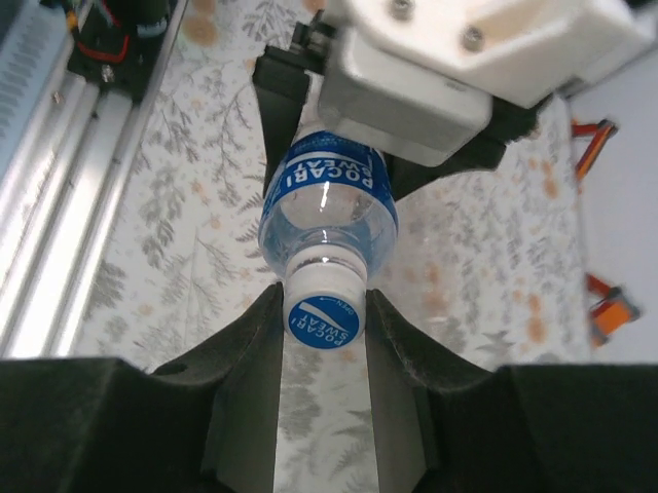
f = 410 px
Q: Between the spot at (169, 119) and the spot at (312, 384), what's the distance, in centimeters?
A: 31.4 cm
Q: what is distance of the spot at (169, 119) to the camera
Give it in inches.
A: 16.6 in
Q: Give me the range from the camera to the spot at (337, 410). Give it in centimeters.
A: 42.6 cm
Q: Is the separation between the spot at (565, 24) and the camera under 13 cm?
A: Yes
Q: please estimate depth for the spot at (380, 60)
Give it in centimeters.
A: 9.5 cm
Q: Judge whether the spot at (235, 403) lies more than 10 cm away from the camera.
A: No
